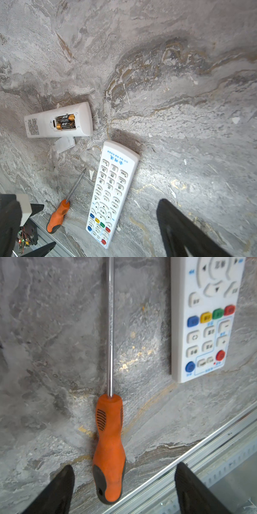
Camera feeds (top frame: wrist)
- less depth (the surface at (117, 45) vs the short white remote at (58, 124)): surface at (117, 45)
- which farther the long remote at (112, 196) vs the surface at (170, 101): long remote at (112, 196)
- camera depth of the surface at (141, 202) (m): 0.22
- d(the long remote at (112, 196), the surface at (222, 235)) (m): 0.12
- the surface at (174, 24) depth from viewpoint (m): 0.16
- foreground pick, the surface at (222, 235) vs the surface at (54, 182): surface at (222, 235)
